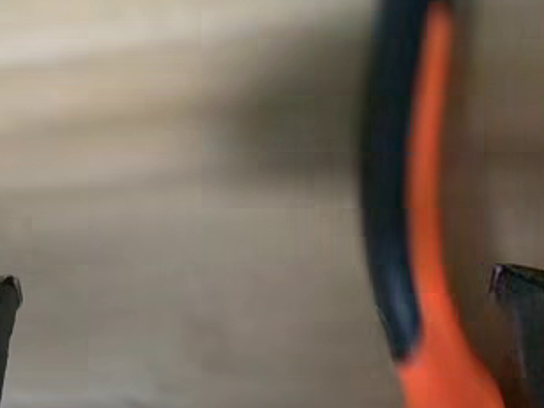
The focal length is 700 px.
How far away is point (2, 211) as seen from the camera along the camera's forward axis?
0.157m

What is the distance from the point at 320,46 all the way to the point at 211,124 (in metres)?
0.028

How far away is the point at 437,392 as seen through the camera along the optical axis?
130mm

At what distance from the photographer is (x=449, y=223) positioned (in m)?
0.142

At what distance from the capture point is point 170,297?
15.3 cm

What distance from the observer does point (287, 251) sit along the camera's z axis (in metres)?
0.149

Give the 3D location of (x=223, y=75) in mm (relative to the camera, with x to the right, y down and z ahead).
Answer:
(-11, -28, 151)

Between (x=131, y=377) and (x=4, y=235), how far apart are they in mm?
44

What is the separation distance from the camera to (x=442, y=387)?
130 millimetres

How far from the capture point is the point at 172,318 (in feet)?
0.501

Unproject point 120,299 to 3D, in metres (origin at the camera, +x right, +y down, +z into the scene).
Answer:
(-0.034, 0.022, 0.154)

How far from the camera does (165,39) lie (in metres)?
0.154

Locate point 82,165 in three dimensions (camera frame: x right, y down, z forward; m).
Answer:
(-0.043, -0.009, 0.155)

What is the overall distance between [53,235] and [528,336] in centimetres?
10.3

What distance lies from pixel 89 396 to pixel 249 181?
61 mm

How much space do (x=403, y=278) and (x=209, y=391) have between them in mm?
51

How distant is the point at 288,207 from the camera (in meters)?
0.149

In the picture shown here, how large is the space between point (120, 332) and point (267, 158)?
0.051m
